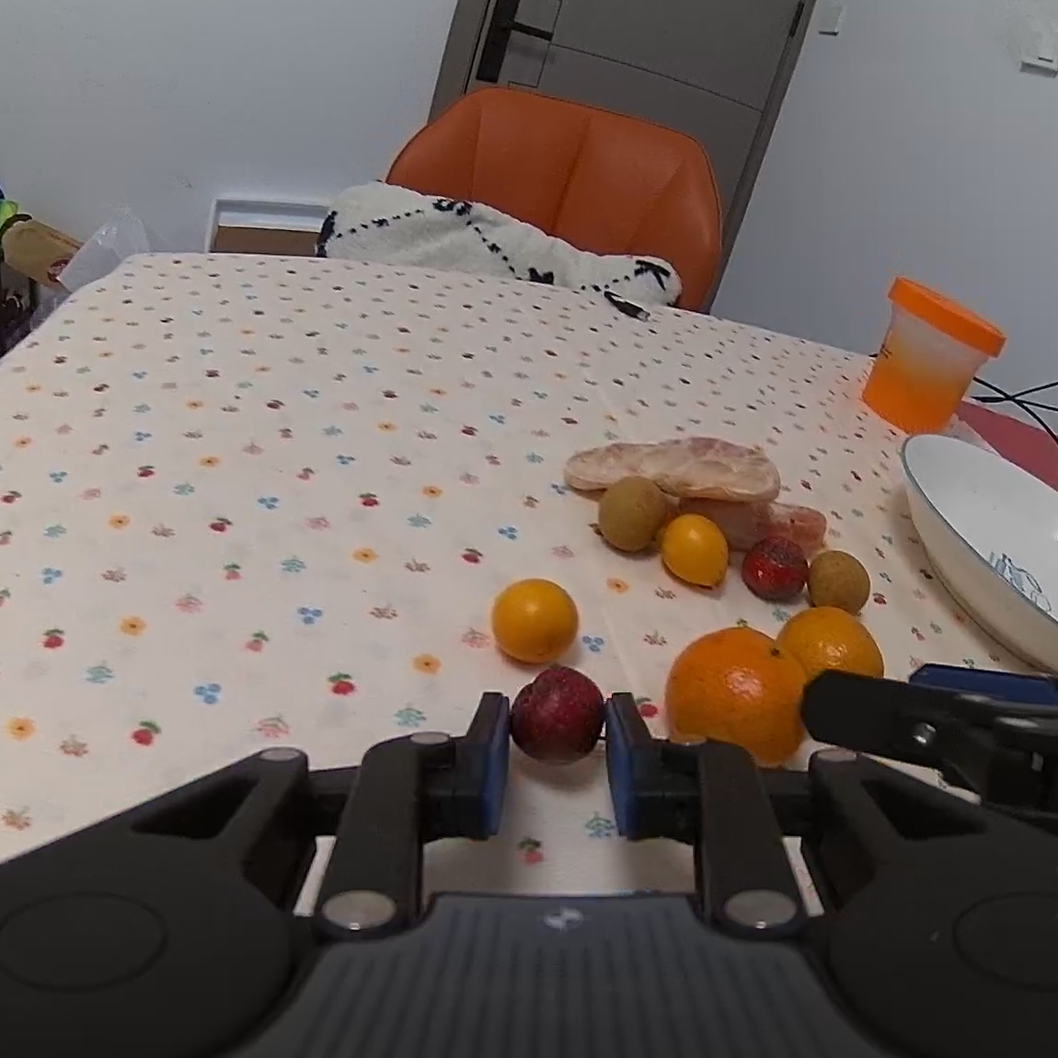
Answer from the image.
Is the small orange fruit at column 534, row 615 narrow enough to fit between gripper fingers that open to 0.5 inches?
Answer:
no
What horizontal direction, left or right, takes the small orange fruit at column 534, row 615 to the white plate at column 1009, row 545 in this picture?
Answer:
right
From where the camera sits, is the small orange fruit at column 534, row 615 farther or closer than the white plate at column 1009, row 545?
Answer:
closer
Going from the white plate at column 1009, row 545 to the dark red fruit at column 559, row 711, what are the camera-frame left/right, up/down and forward/back distances?
Answer:
10.9 inches left, 1.5 inches down and 8.2 inches back
